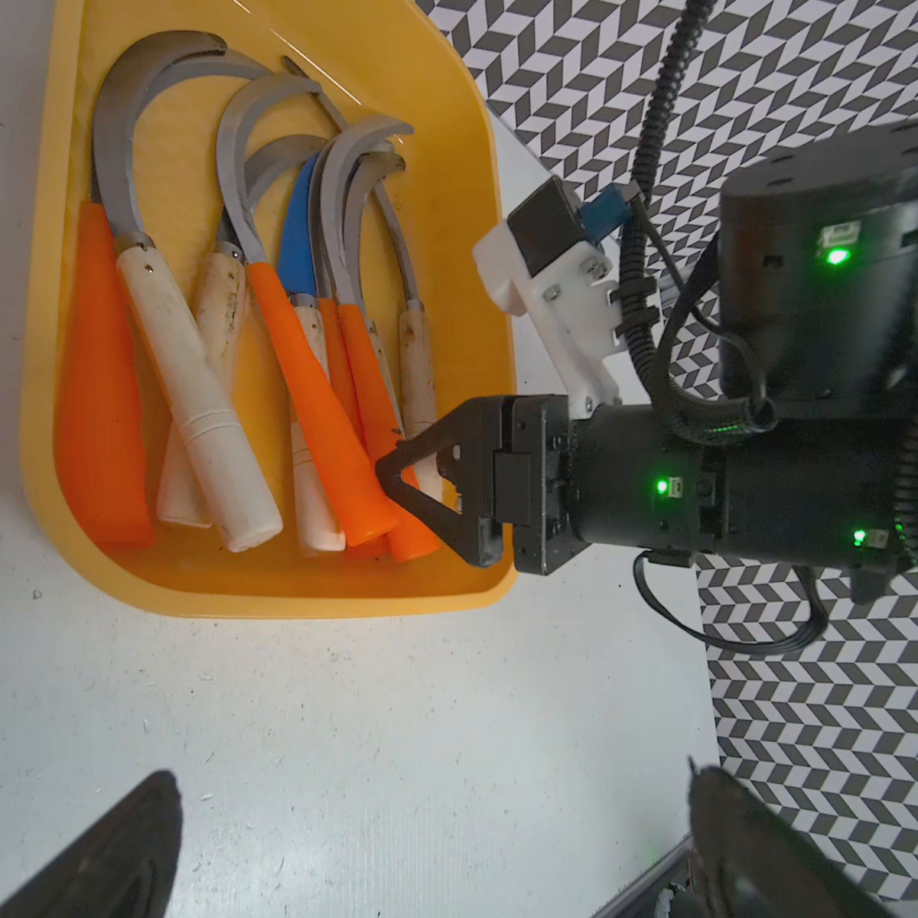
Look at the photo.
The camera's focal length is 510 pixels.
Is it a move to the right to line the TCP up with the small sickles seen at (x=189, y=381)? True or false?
False.
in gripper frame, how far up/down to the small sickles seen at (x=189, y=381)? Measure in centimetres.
Up 2.5 centimetres.
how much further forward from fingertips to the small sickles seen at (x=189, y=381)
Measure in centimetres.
Approximately 14.7 centimetres.
